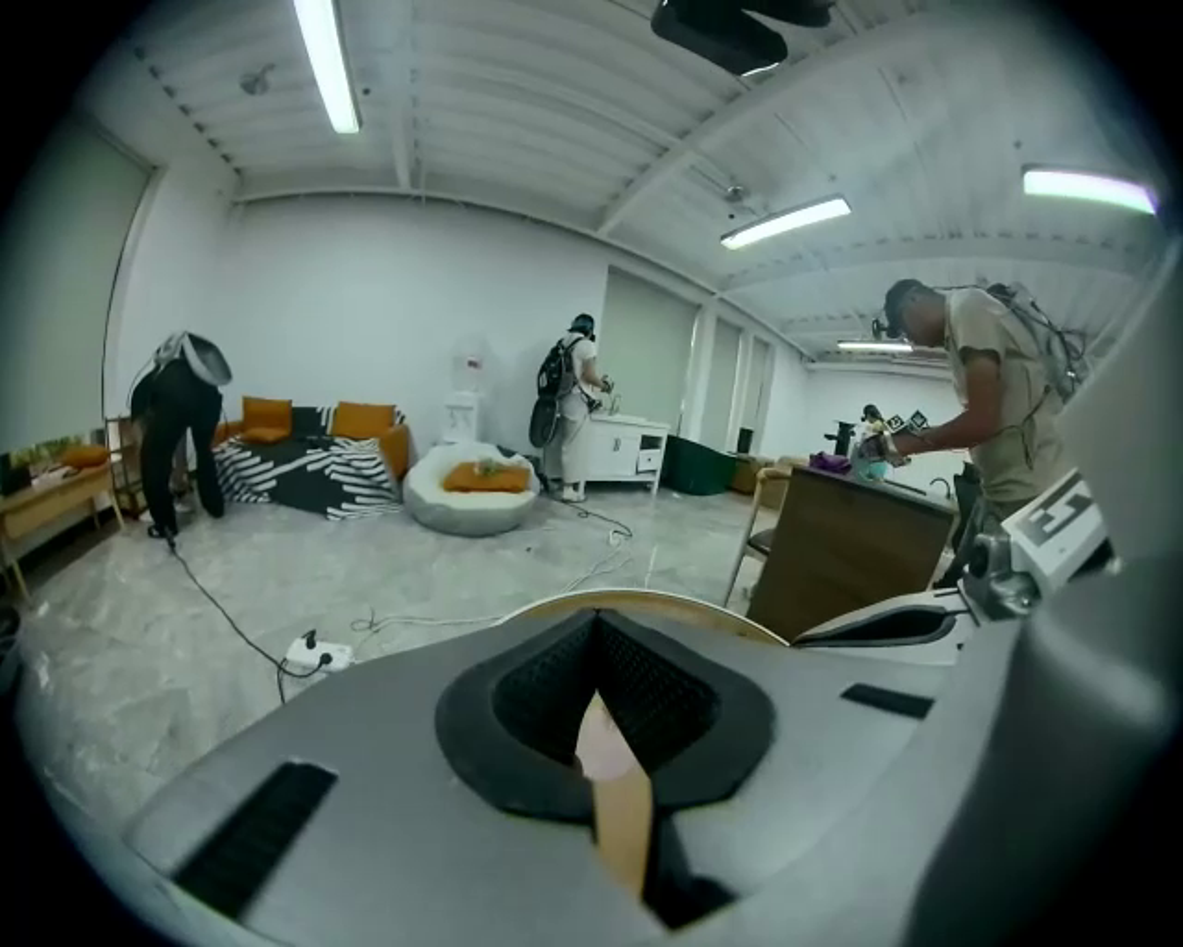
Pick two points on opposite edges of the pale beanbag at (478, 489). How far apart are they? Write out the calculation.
Actual size ≈ 87.9 cm
Endpoints: (403, 489), (538, 489)
Size in the image = 538 - 403 = 135 px
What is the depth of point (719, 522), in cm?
238.4
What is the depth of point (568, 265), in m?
2.461
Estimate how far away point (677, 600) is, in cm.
53.9
